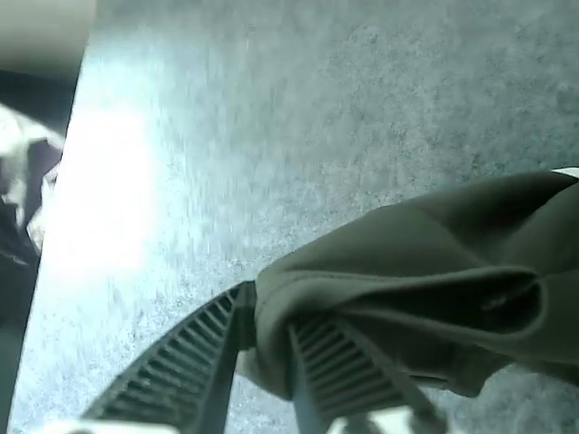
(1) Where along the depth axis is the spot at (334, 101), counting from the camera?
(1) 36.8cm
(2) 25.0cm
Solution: 1
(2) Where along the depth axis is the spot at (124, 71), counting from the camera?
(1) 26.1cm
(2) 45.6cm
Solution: 2
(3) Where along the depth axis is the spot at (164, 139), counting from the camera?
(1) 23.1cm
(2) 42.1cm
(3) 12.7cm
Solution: 2
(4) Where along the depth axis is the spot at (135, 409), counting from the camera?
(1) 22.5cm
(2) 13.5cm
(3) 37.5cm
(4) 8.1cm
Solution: 4
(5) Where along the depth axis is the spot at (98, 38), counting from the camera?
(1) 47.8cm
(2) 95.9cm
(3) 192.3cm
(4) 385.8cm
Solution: 1
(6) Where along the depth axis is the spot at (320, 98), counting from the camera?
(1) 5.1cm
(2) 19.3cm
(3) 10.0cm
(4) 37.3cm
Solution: 4
